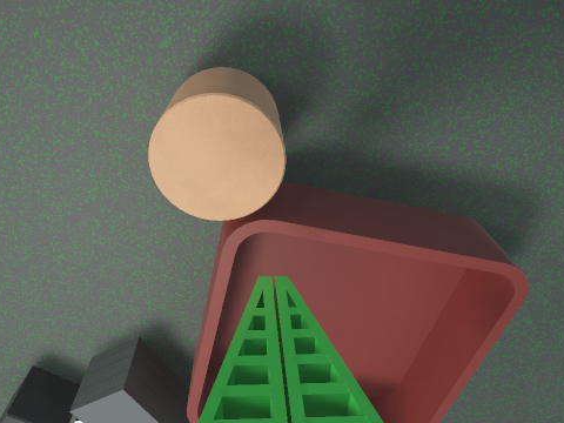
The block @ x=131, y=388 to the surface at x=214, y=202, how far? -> ~13.7cm
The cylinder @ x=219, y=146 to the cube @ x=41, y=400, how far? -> ~21.7cm
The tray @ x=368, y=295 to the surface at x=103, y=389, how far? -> ~16.2cm
